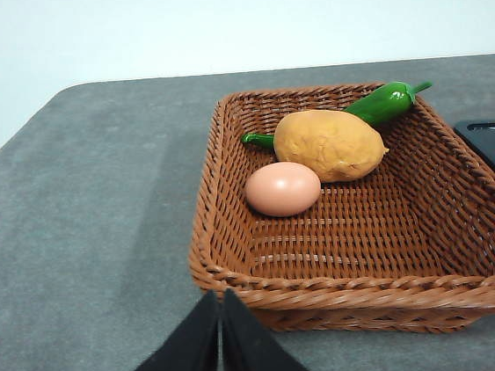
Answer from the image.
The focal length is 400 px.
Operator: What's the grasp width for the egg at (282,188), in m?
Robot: 0.059 metres.
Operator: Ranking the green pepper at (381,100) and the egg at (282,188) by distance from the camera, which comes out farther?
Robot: The green pepper.
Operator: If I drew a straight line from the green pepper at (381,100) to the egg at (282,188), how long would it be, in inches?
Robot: 5.7 inches.
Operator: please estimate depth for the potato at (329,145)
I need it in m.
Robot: 0.324 metres.
